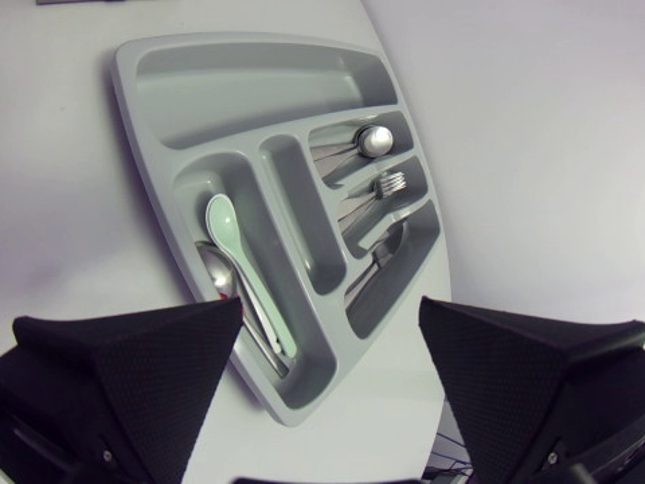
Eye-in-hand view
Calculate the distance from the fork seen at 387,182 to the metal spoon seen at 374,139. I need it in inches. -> around 2.4 in
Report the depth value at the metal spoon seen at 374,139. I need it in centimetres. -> around 37.4 cm
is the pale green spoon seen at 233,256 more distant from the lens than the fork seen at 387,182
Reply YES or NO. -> NO
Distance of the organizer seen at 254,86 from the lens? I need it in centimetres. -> around 25.3 cm
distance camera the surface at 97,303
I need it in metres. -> around 0.138 m
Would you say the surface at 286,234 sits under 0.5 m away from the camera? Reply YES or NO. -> YES
